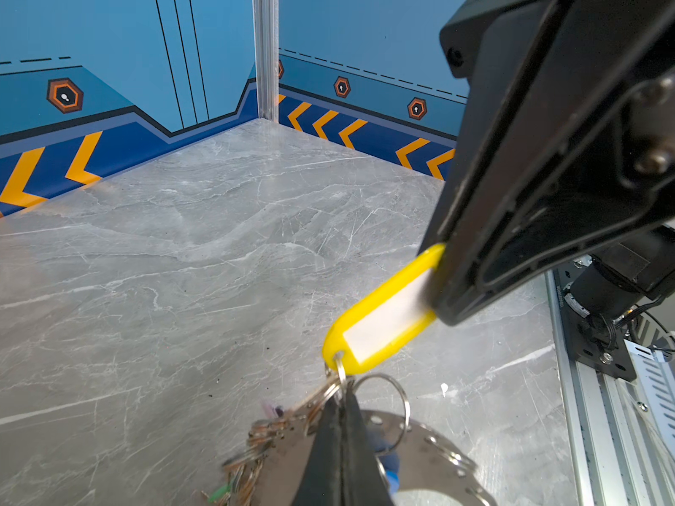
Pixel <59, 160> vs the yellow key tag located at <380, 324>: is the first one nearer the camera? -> No.
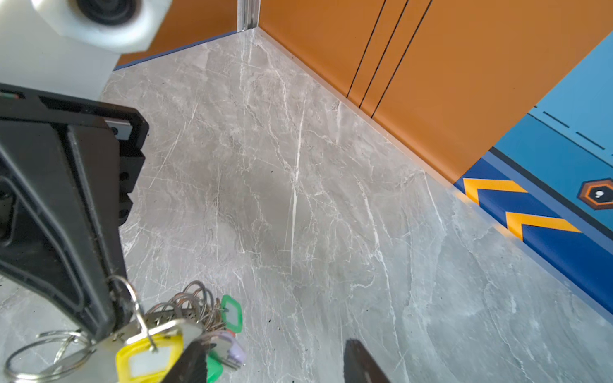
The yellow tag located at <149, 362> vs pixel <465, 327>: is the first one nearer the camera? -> Yes.
